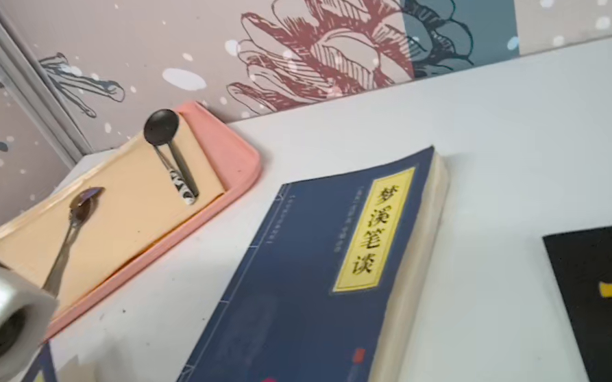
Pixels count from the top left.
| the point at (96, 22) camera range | 59.3 cm |
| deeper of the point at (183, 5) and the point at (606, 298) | the point at (183, 5) |
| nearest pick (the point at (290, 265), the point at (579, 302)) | the point at (579, 302) |
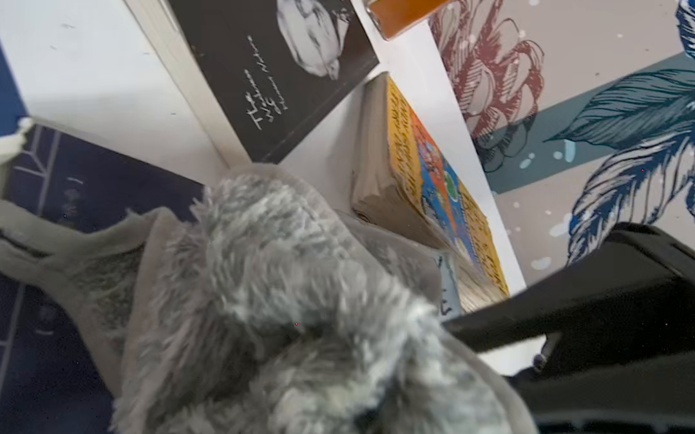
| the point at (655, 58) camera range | 55.8 cm |
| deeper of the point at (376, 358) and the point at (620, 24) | the point at (620, 24) |
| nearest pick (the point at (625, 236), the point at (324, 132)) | the point at (625, 236) |
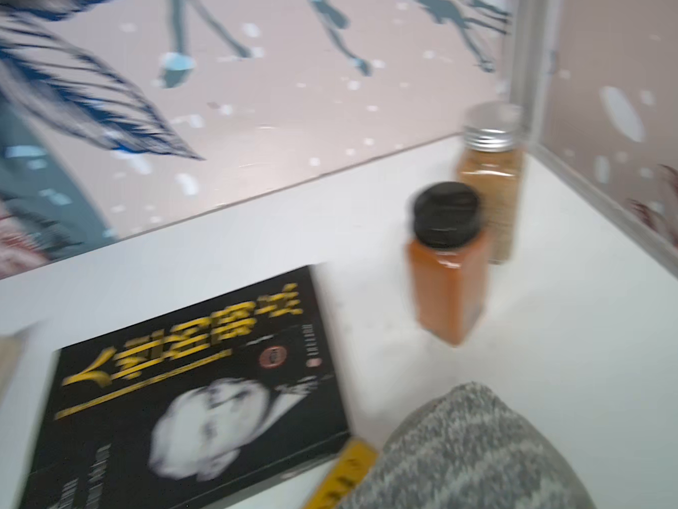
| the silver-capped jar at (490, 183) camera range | 22.8 cm |
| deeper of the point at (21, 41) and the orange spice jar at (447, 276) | the point at (21, 41) |
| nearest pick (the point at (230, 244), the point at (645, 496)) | the point at (645, 496) |
